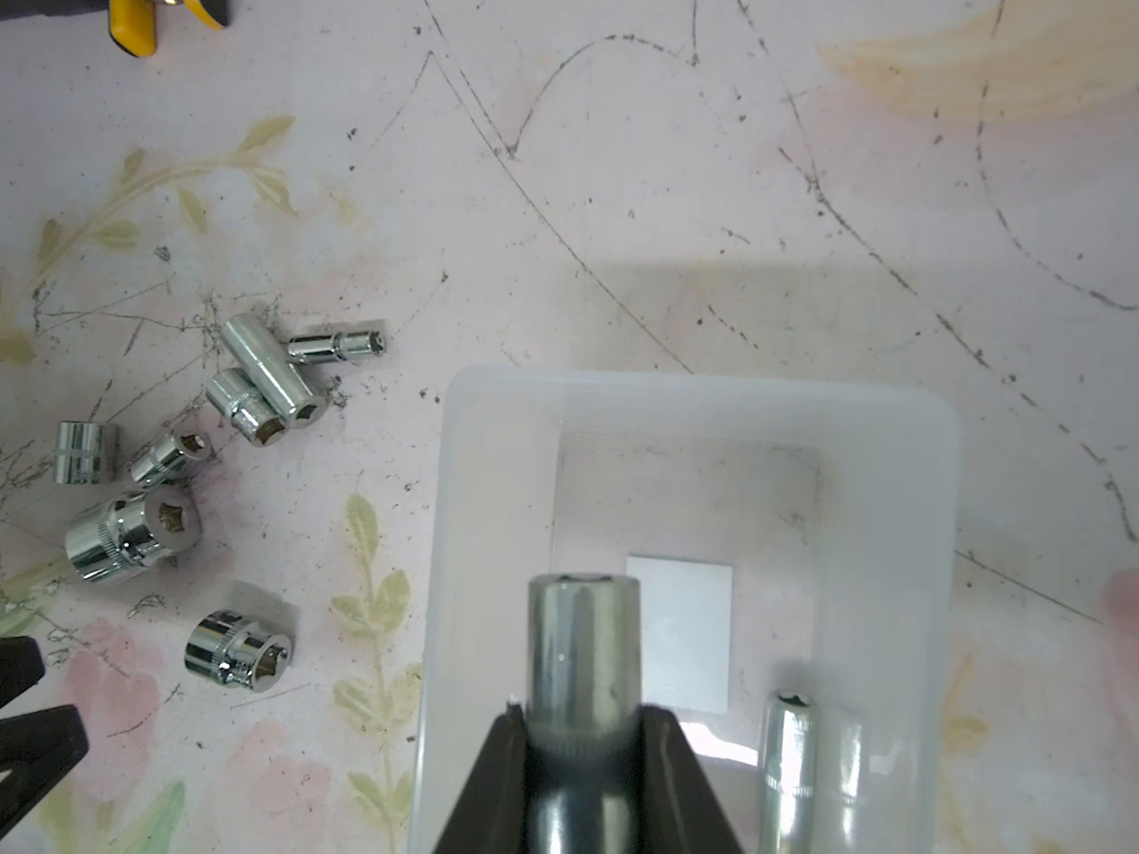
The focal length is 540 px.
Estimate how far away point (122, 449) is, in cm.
24.7
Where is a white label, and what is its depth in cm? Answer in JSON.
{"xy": [681, 623], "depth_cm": 18.4}
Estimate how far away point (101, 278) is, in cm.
25.4
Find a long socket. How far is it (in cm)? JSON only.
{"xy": [585, 629], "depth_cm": 8.2}
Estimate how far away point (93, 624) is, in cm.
24.7
